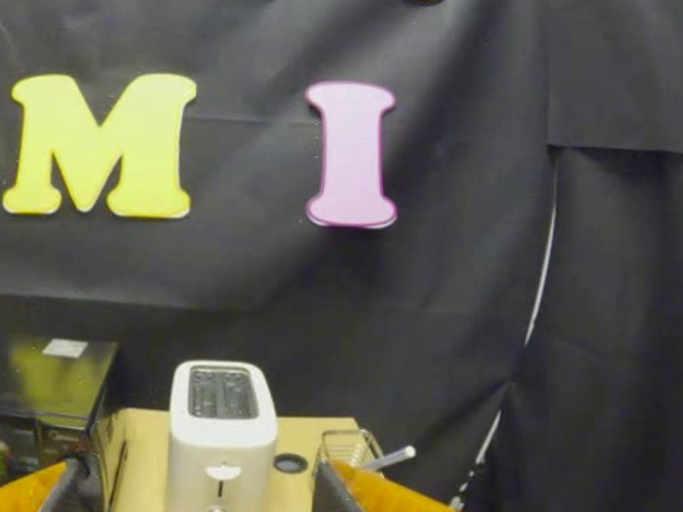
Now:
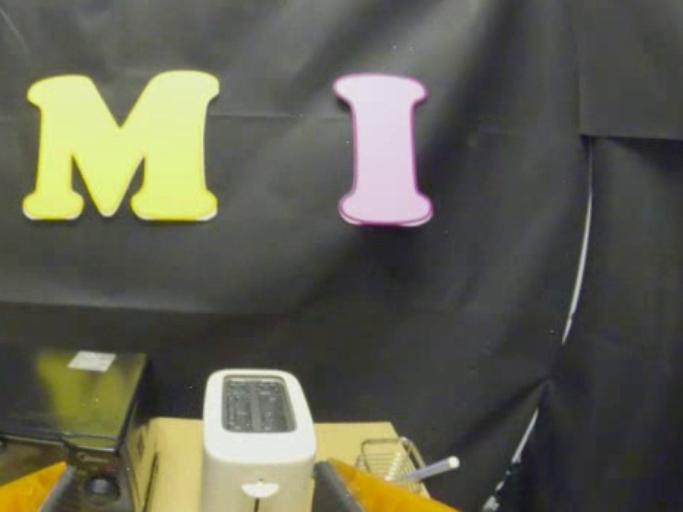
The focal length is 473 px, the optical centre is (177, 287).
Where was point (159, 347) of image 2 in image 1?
[130, 338]
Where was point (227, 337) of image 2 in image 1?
[195, 331]
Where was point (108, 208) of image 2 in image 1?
[85, 203]
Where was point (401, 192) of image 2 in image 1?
[366, 195]
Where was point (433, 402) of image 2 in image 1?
[395, 398]
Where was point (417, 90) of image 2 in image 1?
[386, 98]
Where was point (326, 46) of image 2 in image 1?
[301, 53]
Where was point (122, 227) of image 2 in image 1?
[98, 222]
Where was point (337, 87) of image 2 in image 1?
[310, 94]
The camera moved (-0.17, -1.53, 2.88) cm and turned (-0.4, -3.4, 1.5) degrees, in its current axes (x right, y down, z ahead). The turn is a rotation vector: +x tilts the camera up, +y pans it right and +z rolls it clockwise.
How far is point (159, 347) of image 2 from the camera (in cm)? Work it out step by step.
Match in image 1: (130, 338)
Lens distortion: too large to triangulate
Depth: about 82.9 cm
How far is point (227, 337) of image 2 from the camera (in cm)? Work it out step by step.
Match in image 1: (195, 331)
Lens distortion: too large to triangulate
Depth: about 81.4 cm
